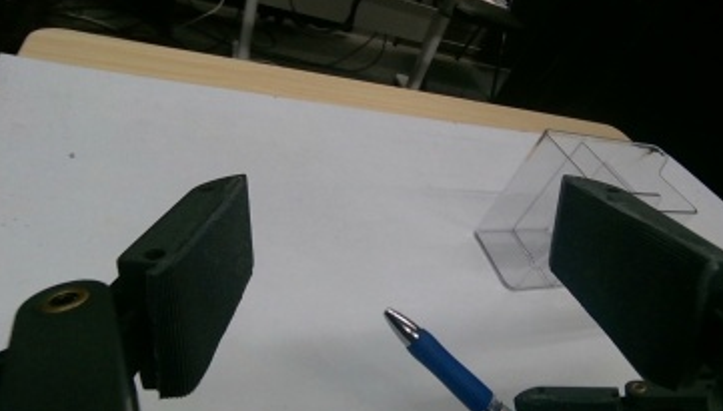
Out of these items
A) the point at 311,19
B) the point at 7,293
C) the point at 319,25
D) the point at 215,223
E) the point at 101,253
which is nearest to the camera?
the point at 215,223

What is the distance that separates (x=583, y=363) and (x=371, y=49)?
203.7 centimetres

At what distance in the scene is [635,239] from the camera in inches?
3.19

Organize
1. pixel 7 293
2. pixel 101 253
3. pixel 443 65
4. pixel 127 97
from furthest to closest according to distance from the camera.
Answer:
pixel 443 65 > pixel 127 97 > pixel 101 253 > pixel 7 293

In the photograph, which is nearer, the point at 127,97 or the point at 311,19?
the point at 127,97

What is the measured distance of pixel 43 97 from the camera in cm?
30.5

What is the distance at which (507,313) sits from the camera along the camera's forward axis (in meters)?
0.297

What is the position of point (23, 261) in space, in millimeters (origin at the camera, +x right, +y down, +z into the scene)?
(-166, 28, 217)

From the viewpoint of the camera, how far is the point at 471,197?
38.5cm

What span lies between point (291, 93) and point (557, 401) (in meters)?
0.366

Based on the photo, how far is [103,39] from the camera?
414 millimetres

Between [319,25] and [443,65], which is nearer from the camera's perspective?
[319,25]

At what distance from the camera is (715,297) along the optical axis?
69mm

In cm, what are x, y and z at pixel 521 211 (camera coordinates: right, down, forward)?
(11.4, 0.4, 30.4)

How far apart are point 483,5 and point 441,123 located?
170.1 cm

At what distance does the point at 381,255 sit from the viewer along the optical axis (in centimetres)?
29.9

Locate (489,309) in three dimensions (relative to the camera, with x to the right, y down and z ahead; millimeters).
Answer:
(88, 71, 294)

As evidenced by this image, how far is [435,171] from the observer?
396 millimetres

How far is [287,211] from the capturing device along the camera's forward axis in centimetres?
30.1

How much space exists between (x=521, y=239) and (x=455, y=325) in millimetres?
81

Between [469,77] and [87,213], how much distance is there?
7.511 ft

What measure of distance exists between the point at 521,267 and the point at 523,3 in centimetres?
199.8

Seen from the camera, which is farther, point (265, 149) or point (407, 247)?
point (265, 149)
